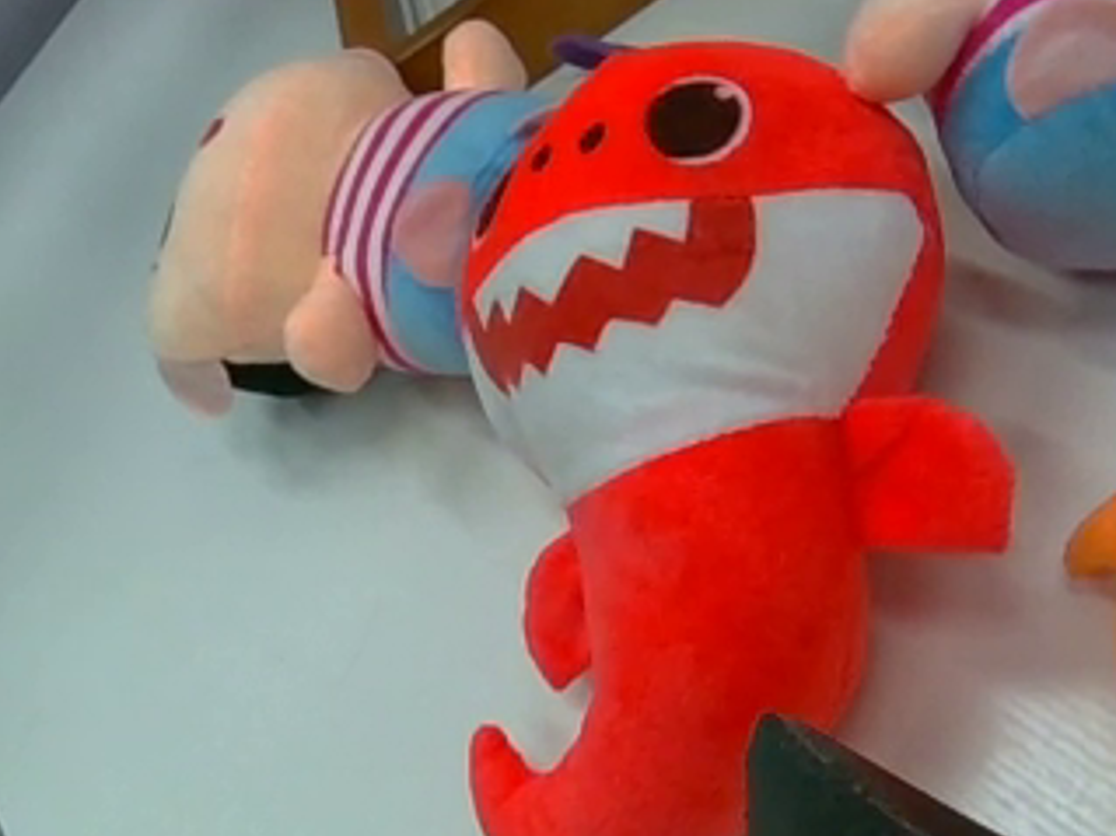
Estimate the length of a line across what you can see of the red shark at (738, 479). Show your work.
Actual size ≈ 17.5 cm
Opposite edges: (732, 42), (744, 829)
Size in pixels = √((744 − 732)² + (829 − 42)²) = 787 px
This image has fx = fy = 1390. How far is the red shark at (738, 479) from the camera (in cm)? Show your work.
Distance from the camera = focal length × actual size / size in pixels = 1390 × 17.5 / 787 = 30.9 cm
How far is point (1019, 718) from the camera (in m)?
0.30
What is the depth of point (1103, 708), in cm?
29.0
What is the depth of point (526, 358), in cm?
31.4
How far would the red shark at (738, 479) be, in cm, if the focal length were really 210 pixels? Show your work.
Distance from the camera = focal length × actual size / size in pixels = 210 × 17.5 / 787 = 4.7 cm
